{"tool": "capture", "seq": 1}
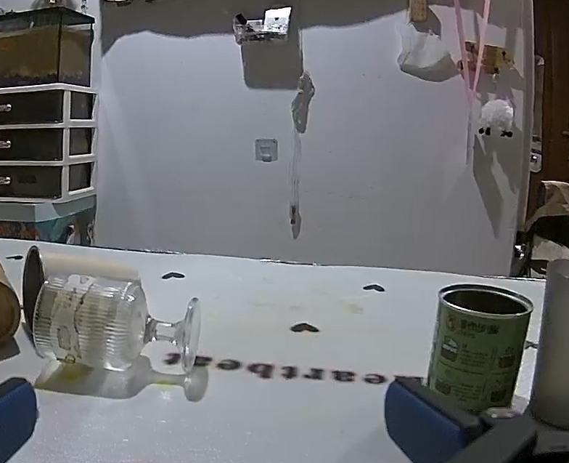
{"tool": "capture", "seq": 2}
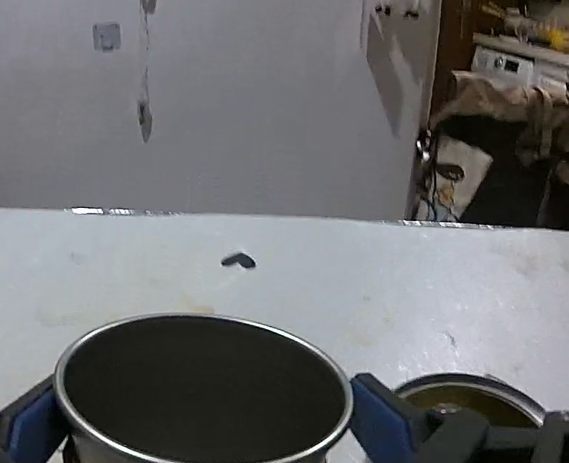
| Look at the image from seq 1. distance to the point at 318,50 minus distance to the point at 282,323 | 751 mm |
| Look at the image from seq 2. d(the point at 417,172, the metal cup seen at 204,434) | 1083 mm |
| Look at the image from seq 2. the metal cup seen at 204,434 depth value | 159 mm |
